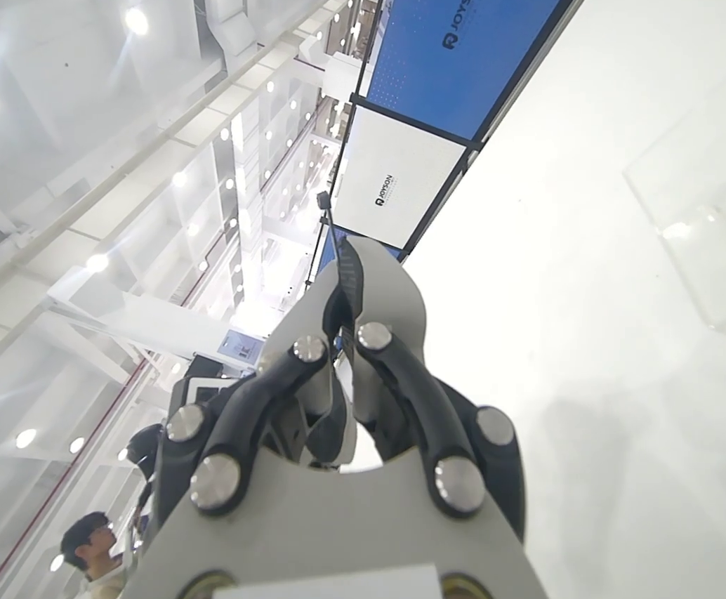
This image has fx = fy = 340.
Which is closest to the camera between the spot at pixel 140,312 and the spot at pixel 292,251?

The spot at pixel 140,312.

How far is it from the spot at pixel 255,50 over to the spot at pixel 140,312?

About 6.87 m.

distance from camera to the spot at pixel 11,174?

About 4.29 m.

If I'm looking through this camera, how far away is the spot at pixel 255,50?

About 7.17 m.

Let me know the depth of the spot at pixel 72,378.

About 6.16 m.

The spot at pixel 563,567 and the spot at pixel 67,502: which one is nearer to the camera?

The spot at pixel 563,567.

